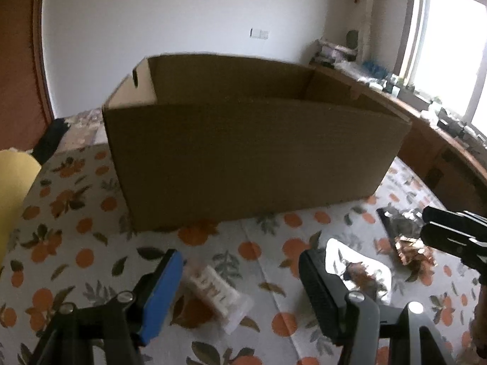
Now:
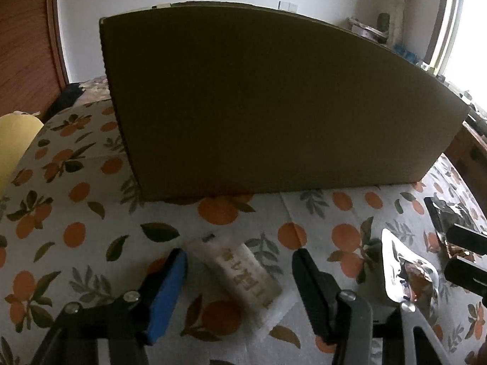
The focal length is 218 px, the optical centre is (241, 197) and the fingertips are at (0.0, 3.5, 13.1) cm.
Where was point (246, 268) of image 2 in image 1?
[211, 282]
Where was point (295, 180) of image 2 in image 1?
[254, 208]
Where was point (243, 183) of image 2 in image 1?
[214, 211]
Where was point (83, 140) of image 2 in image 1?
[81, 182]
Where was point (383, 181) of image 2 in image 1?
[333, 200]
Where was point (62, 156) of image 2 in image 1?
[65, 195]
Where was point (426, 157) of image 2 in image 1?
[371, 175]
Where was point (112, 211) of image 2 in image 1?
[114, 239]
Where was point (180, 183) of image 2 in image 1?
[164, 217]
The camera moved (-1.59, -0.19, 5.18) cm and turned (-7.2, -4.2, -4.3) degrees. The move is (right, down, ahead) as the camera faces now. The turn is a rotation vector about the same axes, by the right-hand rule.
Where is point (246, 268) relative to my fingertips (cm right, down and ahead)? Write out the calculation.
In image 1: (211, 282)
Lens distortion: too large to triangulate
Estimated depth ≈ 12.7 cm
Right of the camera ≈ 0.3 cm
Down from the camera ≈ 4.3 cm
Offset = (right, down, depth) - fingertips = (0.3, 4.3, 12.7) - (0.0, 3.5, 13.1) = (0.3, 0.8, -0.4) cm
Between the fingers? yes
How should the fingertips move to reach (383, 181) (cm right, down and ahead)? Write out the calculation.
In image 1: (333, 200)
Lens distortion: too large to triangulate
Estimated depth ≈ 18.7 cm
Right of the camera ≈ 14.5 cm
Down from the camera ≈ -1.7 cm
Offset = (right, down, depth) - fingertips = (14.5, -1.7, 18.7) - (0.0, 3.5, 13.1) = (14.5, -5.2, 5.6) cm
Between the fingers? no
